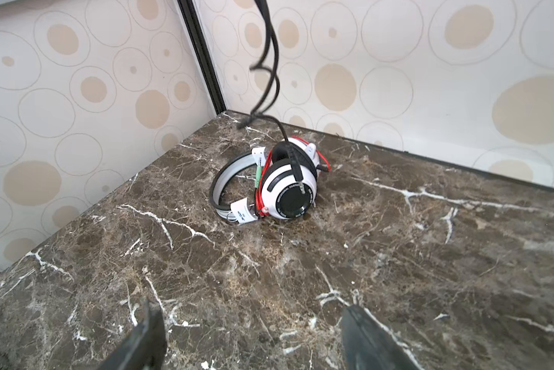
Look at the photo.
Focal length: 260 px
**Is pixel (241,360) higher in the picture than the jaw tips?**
no

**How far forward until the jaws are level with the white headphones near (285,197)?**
11.5 in

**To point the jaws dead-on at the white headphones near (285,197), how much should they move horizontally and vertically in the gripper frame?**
right: 2.0 in; down: 5.2 in

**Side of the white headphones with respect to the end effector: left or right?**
right

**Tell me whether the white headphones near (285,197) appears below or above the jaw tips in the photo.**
above

